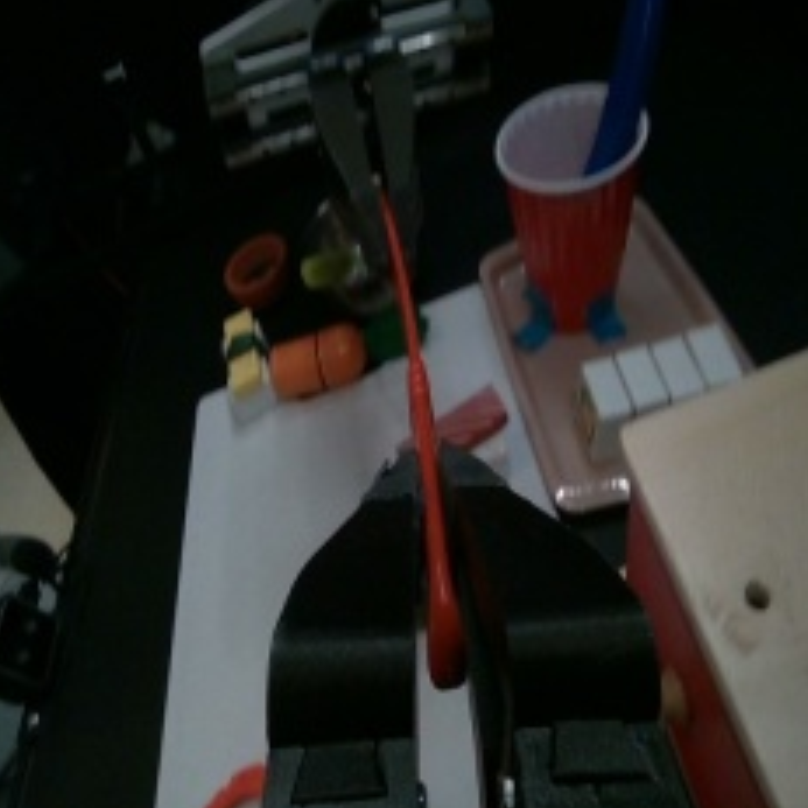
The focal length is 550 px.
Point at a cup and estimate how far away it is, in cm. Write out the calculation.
Position in the image: (571, 232)
Opposite edges: (512, 208), (631, 208)
Span in the image = 631 − 512 = 119 px
Actual span ≈ 8.2 cm
Distance from the camera = focal length × actual span / span in the image = 550 × 8.2 / 119 = 37.9 cm
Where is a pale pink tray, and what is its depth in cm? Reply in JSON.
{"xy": [659, 295], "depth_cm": 43.8}
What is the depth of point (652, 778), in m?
0.066
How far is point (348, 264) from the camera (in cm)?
45.8
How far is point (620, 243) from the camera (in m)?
0.401
